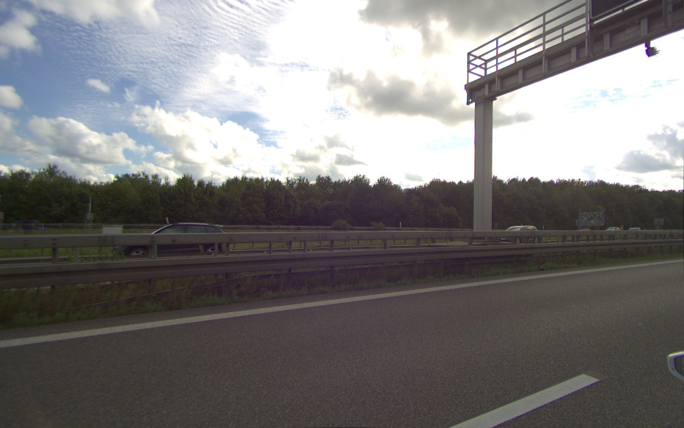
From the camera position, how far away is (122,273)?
5.68m

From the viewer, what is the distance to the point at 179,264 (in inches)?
242

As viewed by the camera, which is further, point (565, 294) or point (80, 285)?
point (565, 294)

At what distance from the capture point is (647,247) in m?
18.1

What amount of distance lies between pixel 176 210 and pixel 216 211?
556 centimetres

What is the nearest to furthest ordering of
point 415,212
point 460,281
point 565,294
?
point 565,294
point 460,281
point 415,212

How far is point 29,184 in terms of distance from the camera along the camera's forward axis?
44449mm

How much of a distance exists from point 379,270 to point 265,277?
9.87 ft

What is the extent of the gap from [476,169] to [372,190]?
5038 cm

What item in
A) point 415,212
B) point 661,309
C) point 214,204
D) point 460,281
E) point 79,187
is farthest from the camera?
point 415,212

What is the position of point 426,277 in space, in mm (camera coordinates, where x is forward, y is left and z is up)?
(8836, -2063, -1469)

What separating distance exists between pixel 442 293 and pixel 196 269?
4655mm

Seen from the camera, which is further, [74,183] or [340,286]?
[74,183]

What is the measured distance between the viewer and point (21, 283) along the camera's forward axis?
5.10 m

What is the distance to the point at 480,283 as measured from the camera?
8093 mm

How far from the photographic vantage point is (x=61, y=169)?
167ft

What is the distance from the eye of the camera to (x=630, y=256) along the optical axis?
15.1 m

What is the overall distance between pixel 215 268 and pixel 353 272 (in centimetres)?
350

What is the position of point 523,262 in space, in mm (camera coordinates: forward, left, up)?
(11978, -6109, -1499)

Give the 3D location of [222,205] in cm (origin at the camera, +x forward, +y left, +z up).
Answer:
(5420, 1890, 157)

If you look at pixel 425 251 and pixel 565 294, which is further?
pixel 425 251

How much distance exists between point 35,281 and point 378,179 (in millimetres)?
59997

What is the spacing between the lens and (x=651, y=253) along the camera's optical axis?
15.9 metres
